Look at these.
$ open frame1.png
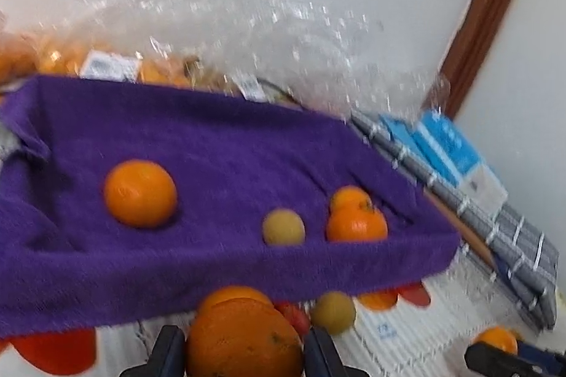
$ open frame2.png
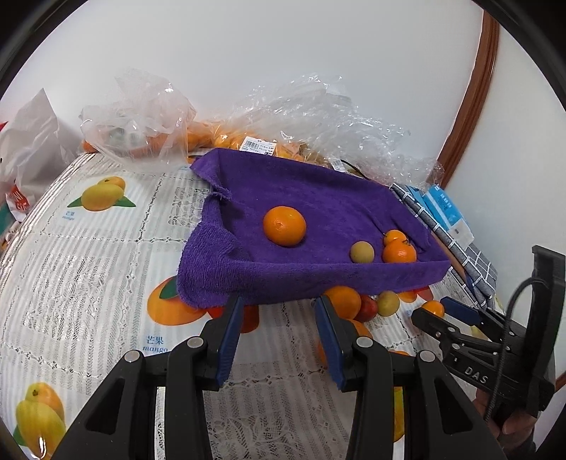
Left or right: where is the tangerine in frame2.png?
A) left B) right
B
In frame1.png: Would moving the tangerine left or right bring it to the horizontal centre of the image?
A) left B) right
B
